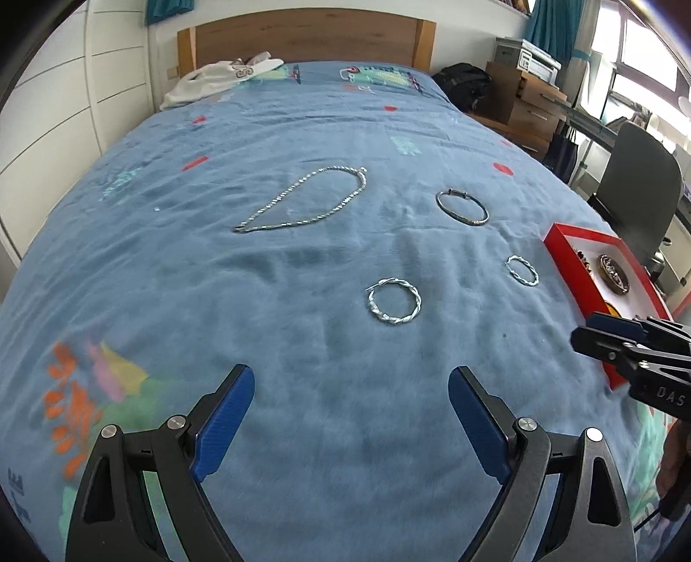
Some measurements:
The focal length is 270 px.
The spot at pixel <264, 318> — depth in mm?
181 millimeters
Which object has the greater depth, the spot at pixel <283, 97> or the spot at pixel <390, 77>?
the spot at pixel <390, 77>
Is the spot at pixel <149, 134> nearer to the camera than the spot at pixel <286, 377>, or the other way round?
the spot at pixel <286, 377>
In the actual world, the spot at pixel <390, 77> is how far from the spot at pixel <149, 134> in mm?
1042 millimeters
